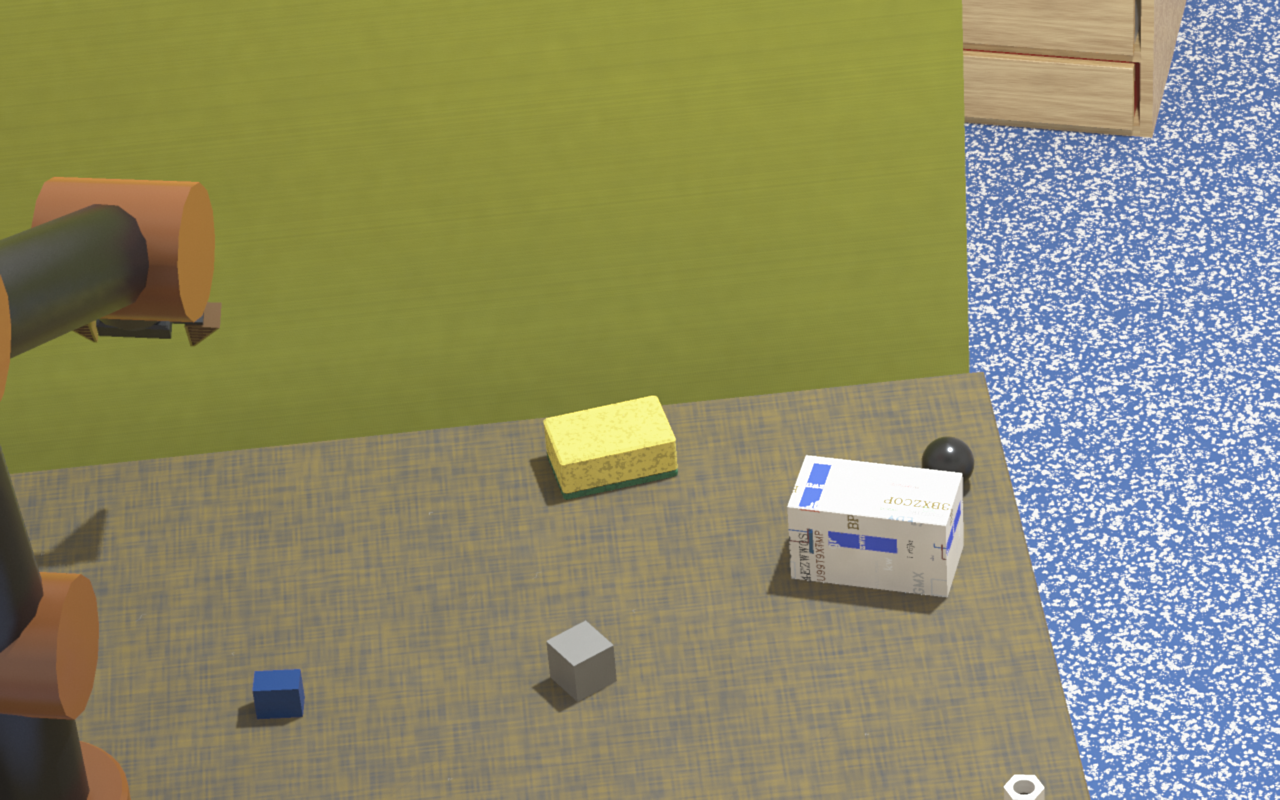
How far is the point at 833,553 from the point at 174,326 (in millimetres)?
665

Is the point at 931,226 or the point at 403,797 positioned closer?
the point at 403,797

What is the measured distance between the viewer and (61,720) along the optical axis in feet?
9.79

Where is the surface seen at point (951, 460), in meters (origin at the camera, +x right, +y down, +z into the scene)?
(0.250, 0.049, 3.292)

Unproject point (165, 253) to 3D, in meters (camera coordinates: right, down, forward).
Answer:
(-0.350, -0.108, 3.023)

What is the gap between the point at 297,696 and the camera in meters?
3.14

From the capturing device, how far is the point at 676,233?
3523mm

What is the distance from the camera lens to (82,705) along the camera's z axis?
2969 millimetres

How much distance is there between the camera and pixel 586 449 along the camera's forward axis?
3329 millimetres

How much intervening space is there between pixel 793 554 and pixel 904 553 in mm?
91

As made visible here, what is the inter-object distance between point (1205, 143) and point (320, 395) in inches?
66.50

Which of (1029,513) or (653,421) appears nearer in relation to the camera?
(653,421)

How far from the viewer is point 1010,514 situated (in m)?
3.29

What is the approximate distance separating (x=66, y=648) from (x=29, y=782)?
12.8cm

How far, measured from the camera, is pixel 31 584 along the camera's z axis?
289.4 cm

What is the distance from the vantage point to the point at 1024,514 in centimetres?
442.9

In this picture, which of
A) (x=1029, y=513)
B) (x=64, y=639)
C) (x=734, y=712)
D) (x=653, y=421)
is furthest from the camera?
(x=1029, y=513)
